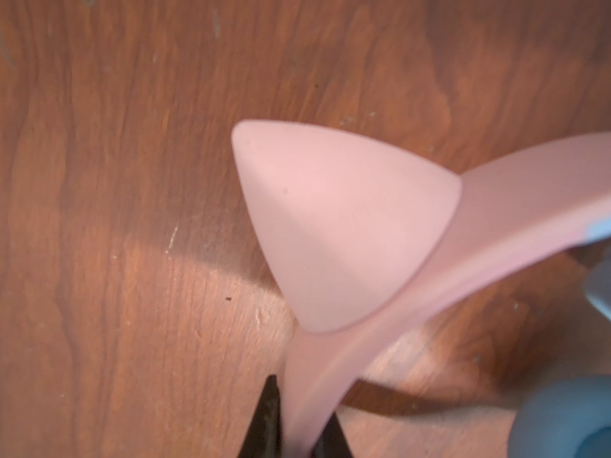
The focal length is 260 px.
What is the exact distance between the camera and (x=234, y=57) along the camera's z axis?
0.303 ft

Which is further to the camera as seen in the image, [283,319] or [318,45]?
[283,319]

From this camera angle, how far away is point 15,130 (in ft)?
0.32

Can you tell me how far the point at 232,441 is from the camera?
152 millimetres

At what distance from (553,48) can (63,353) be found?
24.8cm

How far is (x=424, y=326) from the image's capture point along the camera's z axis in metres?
0.13

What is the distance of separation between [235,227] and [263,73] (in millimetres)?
57

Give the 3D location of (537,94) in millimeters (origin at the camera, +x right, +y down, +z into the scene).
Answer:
(86, -46, 101)

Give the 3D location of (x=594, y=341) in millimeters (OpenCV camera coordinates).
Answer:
(149, 54, 138)

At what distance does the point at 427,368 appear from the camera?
13.9 centimetres

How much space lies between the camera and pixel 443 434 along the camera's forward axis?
15.6cm

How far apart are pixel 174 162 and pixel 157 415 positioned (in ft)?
0.46

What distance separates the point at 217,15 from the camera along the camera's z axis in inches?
3.49

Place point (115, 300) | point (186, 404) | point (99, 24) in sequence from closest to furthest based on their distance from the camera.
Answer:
1. point (99, 24)
2. point (115, 300)
3. point (186, 404)

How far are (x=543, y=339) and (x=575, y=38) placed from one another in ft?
0.41

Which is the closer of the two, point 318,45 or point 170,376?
point 318,45

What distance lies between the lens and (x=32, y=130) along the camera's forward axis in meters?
0.10
